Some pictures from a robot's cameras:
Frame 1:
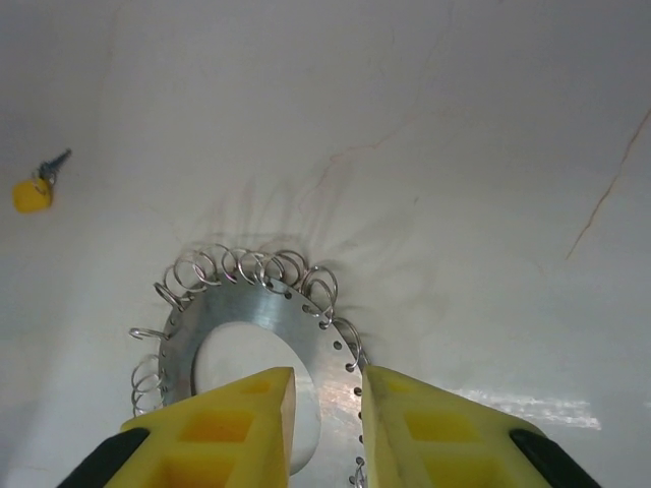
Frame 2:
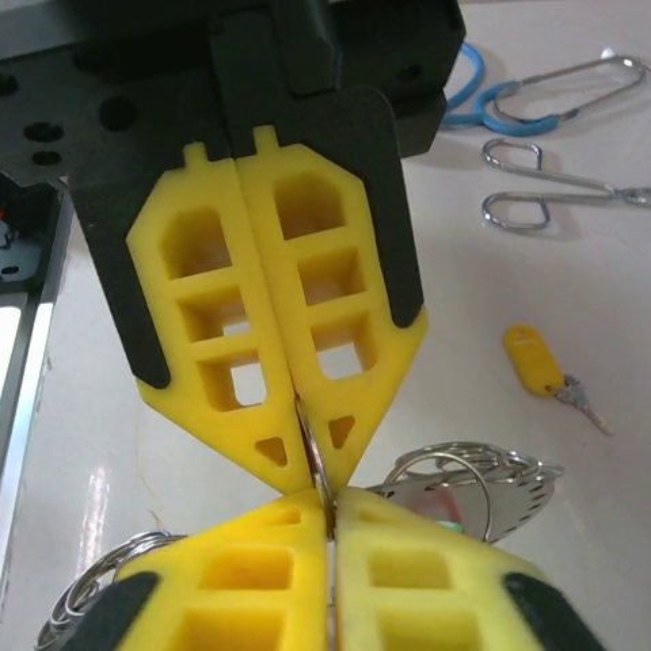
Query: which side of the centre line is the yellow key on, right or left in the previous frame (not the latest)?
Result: left
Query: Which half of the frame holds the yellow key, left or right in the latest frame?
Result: right
